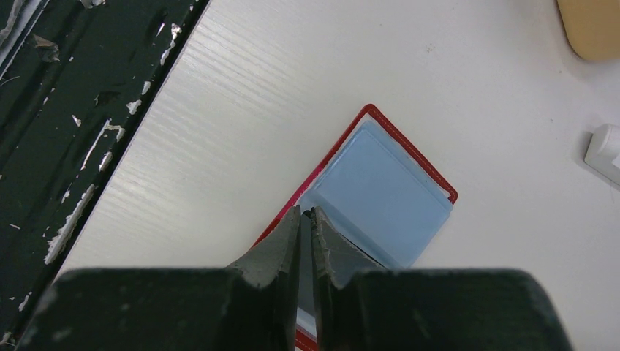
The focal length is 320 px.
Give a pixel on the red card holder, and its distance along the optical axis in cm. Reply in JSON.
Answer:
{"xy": [395, 183], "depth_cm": 21.9}

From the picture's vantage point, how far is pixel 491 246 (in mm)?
261

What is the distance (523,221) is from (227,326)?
305mm

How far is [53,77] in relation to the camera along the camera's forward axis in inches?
6.42

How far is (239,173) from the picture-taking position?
0.196 meters

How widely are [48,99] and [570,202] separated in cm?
40.1

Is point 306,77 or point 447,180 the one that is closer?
point 306,77

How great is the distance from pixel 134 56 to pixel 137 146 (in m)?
0.050

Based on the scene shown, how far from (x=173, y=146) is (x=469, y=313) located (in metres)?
0.182

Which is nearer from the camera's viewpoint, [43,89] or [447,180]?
[43,89]

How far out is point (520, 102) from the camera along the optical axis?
0.262m

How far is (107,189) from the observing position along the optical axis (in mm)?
174

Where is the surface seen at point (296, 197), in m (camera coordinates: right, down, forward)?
(-0.008, 0.014, 0.206)

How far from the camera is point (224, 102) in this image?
19.1 cm

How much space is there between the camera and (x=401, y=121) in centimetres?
22.9

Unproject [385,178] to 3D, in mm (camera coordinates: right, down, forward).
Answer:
(53, 1, 217)

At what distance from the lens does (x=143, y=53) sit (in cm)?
17.5

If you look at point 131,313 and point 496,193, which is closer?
point 131,313
